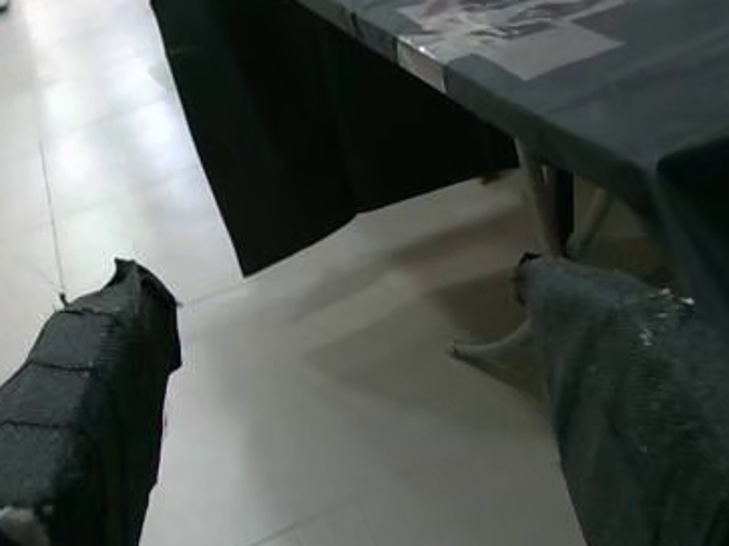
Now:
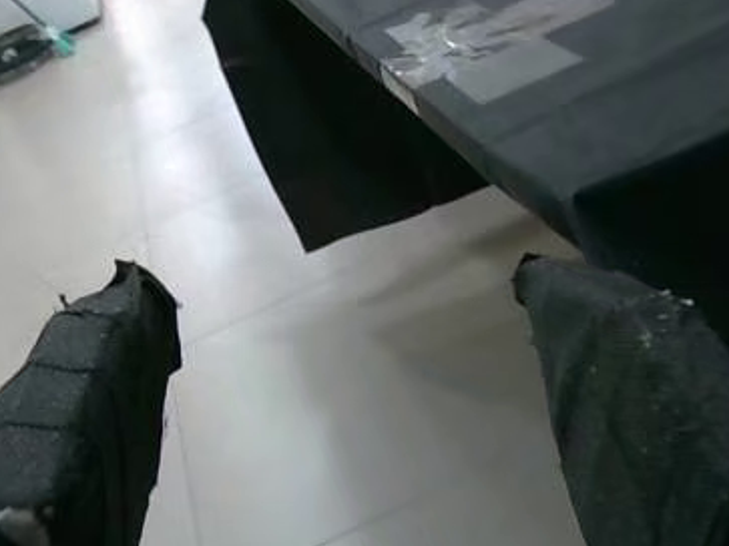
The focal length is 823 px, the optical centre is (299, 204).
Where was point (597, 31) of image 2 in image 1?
[628, 19]
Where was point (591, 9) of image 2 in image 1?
[616, 0]
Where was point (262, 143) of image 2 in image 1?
[200, 137]
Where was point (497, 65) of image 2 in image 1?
[531, 45]
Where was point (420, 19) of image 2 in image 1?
[432, 1]
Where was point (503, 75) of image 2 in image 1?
[537, 54]
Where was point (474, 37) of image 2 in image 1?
[498, 19]
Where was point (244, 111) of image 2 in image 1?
[185, 101]
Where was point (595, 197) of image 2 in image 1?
[677, 167]
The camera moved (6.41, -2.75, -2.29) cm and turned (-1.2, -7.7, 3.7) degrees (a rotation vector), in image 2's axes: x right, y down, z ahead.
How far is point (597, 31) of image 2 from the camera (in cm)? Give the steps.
In image 1: (628, 19)
Lens distortion: small
With the camera's turn undone = (628, 19) rotated by (1.2, 7.7, -3.7) degrees = (752, -38)
Disparity in x = 752 − 597 = 155 px
Pixels from centre = 752 − 299 = 453 px
Depth = (focal length × move right − pixels from centre × move ahead) / disparity = (823 × 6.41 − 453 × (-2.29)) / 155 = (5275.43 − (-1037.37)) / 155 = 6312.8 / 155 = 40.7 cm
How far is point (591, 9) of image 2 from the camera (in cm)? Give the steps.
In image 1: (616, 0)
Lens distortion: small
With the camera's turn undone = (616, 0) rotated by (1.2, 7.7, -3.7) degrees = (737, -57)
Disparity in x = 737 − 591 = 146 px
Pixels from centre = 737 − 299 = 438 px
Depth = (focal length × move right − pixels from centre × move ahead) / disparity = (823 × 6.41 − 438 × (-2.29)) / 146 = (5275.43 − (-1003.02)) / 146 = 6278.45 / 146 = 43.0 cm
